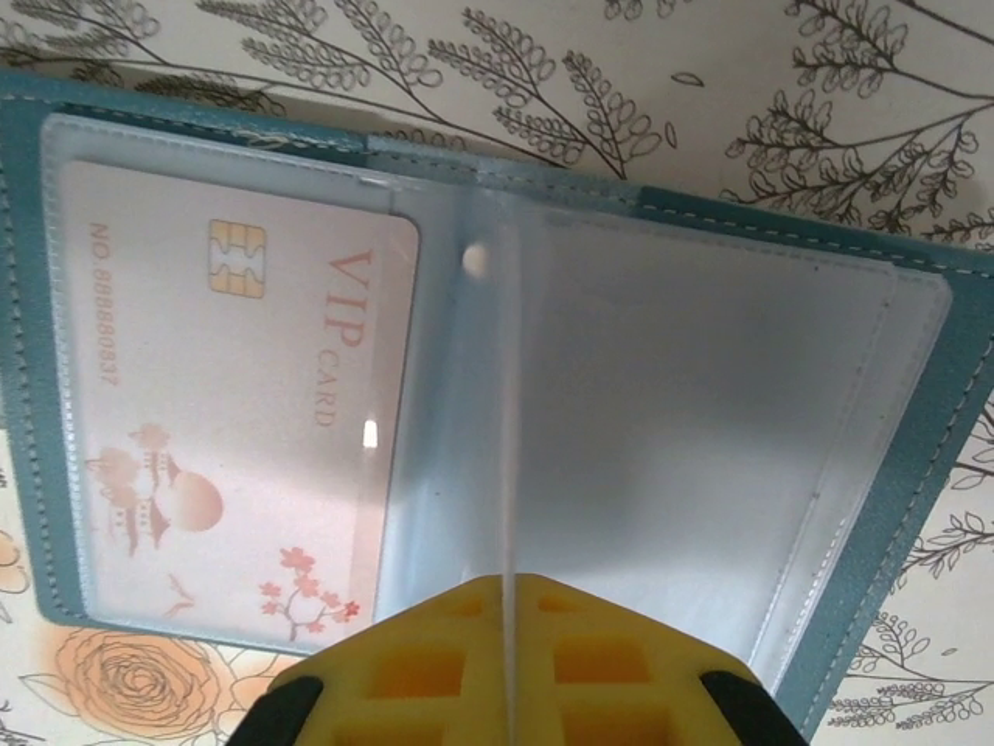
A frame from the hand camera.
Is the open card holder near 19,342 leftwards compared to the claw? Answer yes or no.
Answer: Yes.
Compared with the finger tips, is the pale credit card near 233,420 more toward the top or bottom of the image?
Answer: Top.
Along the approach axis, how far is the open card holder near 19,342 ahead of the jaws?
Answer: 2.7 centimetres.
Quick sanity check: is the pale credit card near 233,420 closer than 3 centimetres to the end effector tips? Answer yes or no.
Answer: No.
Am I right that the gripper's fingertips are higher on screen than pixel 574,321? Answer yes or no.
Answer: No.
